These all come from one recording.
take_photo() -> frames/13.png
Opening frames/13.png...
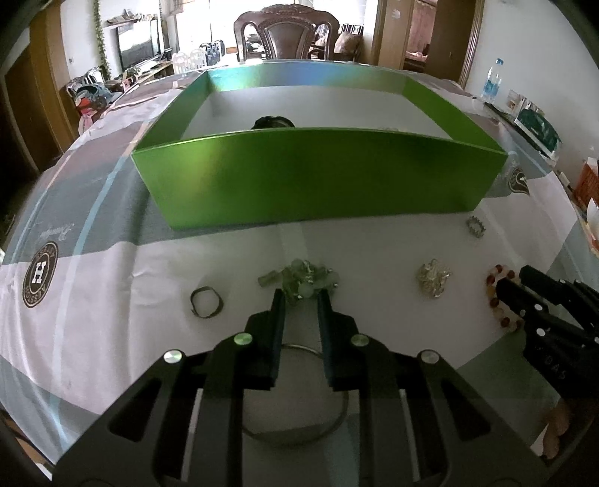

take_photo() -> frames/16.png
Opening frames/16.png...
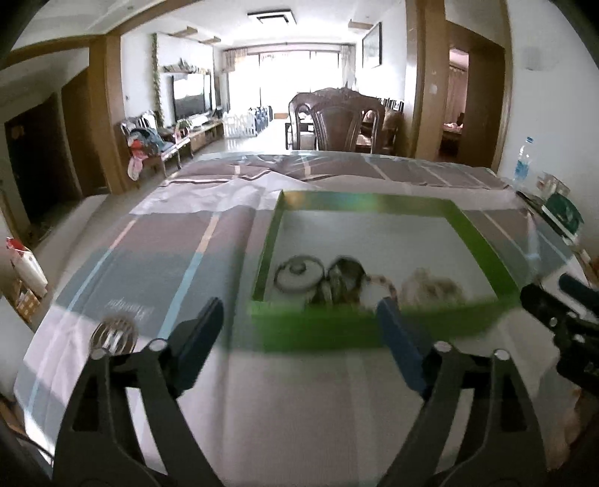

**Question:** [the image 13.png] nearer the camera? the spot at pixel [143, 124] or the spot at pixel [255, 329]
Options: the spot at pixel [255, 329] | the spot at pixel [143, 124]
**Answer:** the spot at pixel [255, 329]

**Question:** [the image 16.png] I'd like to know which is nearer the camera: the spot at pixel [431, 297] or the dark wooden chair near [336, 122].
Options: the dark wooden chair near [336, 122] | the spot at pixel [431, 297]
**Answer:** the spot at pixel [431, 297]

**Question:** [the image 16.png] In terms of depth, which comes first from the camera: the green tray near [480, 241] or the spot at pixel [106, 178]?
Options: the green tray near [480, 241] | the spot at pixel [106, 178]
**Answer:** the green tray near [480, 241]

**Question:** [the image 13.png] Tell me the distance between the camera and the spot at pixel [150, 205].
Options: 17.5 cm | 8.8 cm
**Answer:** 17.5 cm

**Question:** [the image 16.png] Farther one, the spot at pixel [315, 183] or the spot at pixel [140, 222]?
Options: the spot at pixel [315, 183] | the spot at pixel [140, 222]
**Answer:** the spot at pixel [315, 183]

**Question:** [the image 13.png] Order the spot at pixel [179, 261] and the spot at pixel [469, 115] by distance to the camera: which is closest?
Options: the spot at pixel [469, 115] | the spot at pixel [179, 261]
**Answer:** the spot at pixel [179, 261]

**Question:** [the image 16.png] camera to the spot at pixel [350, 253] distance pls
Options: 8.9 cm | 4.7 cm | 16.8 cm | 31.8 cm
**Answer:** 31.8 cm

